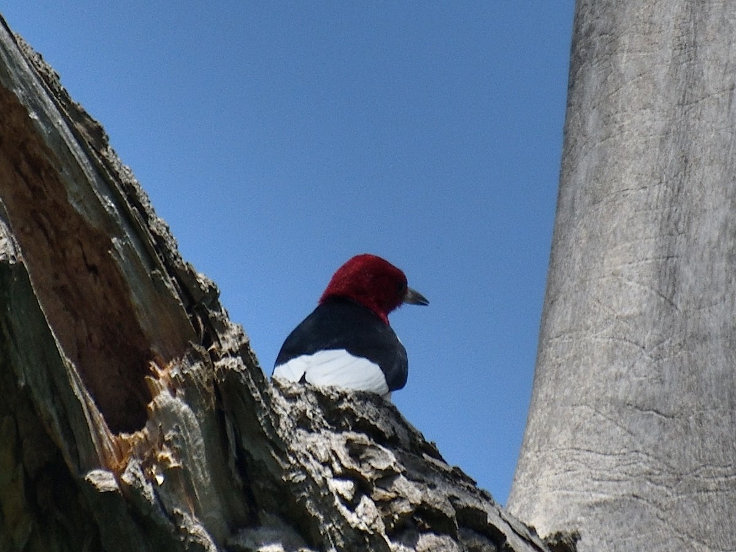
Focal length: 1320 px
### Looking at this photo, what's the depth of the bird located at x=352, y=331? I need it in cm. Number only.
84.1

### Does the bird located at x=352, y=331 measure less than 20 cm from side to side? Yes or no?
Yes.

